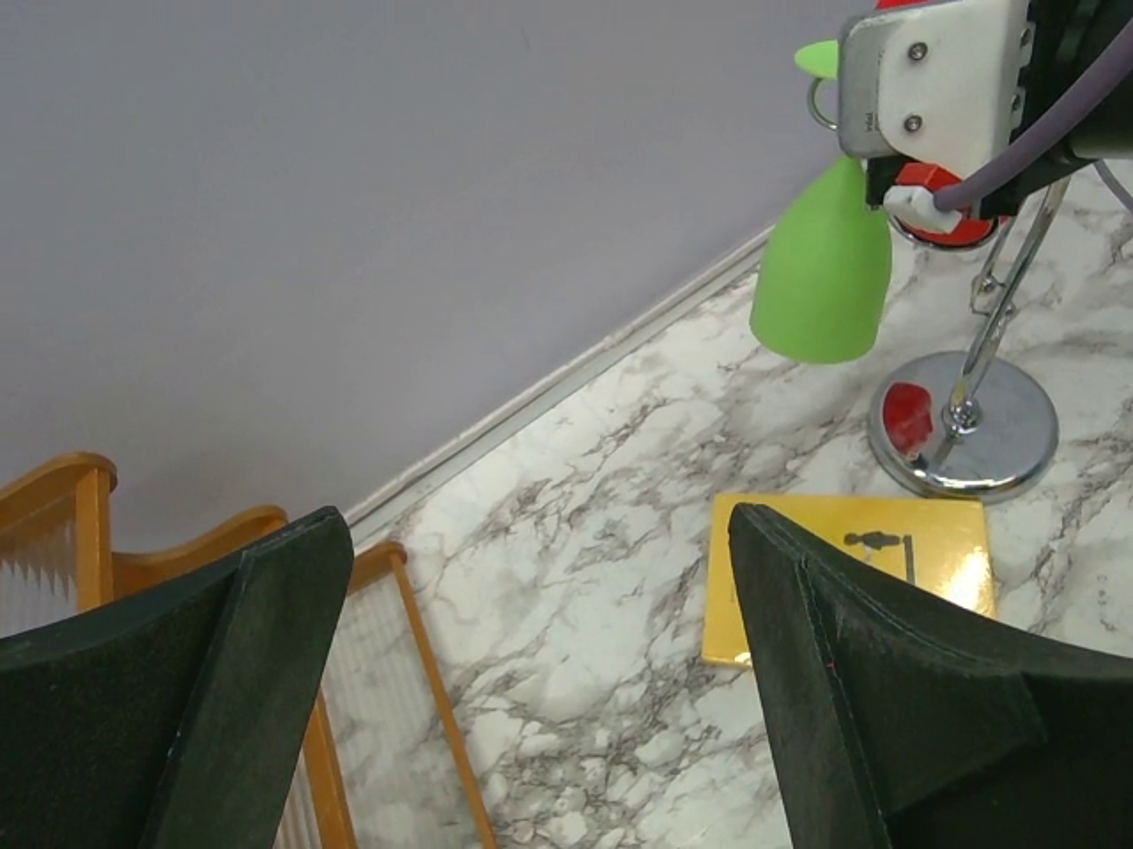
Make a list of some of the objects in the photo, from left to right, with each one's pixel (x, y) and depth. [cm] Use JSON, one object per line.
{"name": "yellow book", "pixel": [940, 547], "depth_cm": 54.7}
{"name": "silver metal stand", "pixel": [971, 425], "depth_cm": 57.9}

